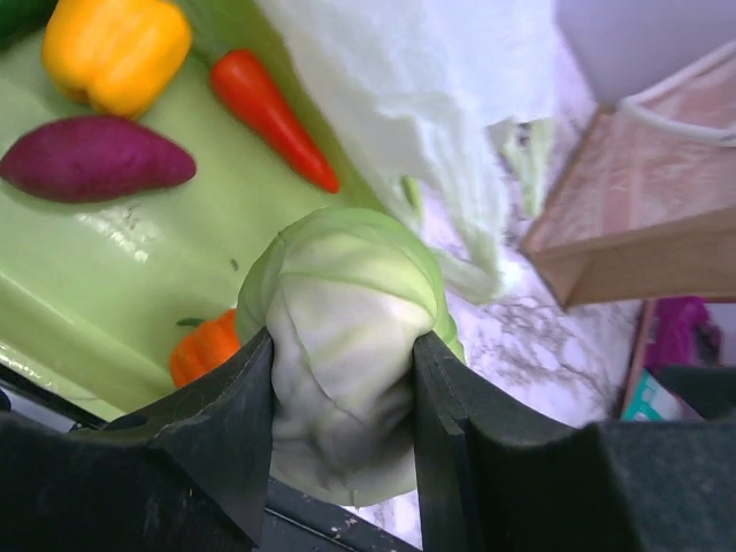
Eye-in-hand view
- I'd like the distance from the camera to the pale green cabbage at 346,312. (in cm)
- Around 12.1 centimeters
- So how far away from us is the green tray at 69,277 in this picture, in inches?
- Around 12.0 inches
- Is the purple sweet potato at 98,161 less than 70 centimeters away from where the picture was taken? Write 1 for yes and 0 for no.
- 1
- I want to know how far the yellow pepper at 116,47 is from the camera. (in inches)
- Around 10.4 inches
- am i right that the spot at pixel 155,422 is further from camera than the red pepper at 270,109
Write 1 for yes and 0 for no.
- 0
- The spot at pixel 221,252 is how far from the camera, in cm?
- Around 36.5 centimeters
